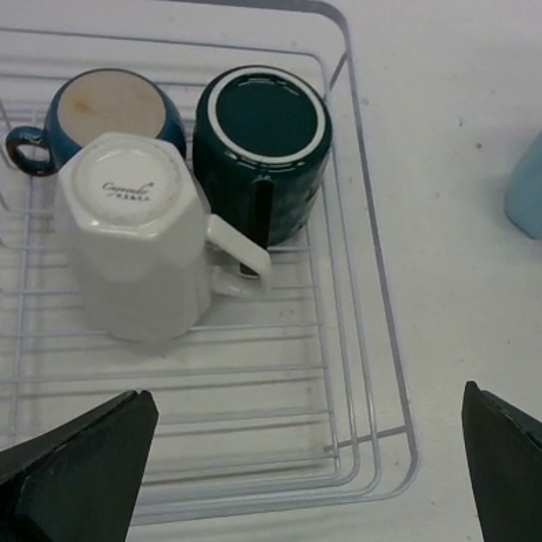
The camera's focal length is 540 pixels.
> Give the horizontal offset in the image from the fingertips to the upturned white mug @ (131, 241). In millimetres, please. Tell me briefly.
About 82 mm left.
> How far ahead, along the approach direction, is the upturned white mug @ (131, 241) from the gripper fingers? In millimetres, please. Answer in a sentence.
The upturned white mug @ (131, 241) is 112 mm ahead.
